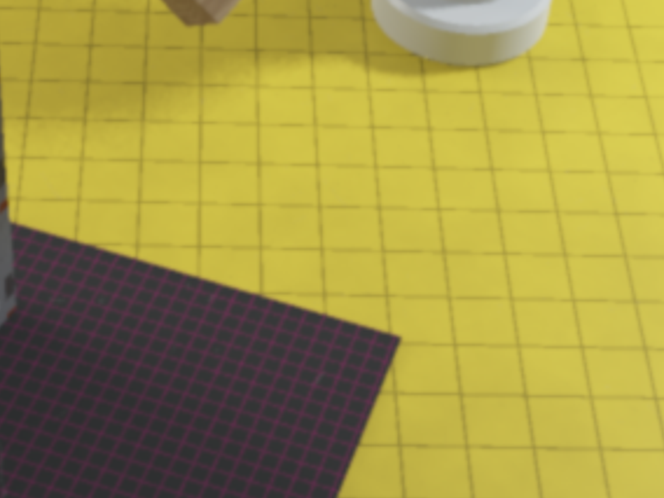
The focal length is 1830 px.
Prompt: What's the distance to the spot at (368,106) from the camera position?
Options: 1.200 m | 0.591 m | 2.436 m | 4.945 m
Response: 1.200 m

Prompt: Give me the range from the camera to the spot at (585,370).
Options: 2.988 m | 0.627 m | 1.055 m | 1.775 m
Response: 1.055 m

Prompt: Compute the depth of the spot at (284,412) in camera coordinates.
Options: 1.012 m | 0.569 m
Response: 1.012 m

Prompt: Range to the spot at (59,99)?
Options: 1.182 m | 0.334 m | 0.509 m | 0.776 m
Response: 1.182 m

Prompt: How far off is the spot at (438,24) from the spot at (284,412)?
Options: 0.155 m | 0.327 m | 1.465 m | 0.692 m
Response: 0.327 m

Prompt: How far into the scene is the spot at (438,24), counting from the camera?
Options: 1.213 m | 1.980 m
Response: 1.213 m

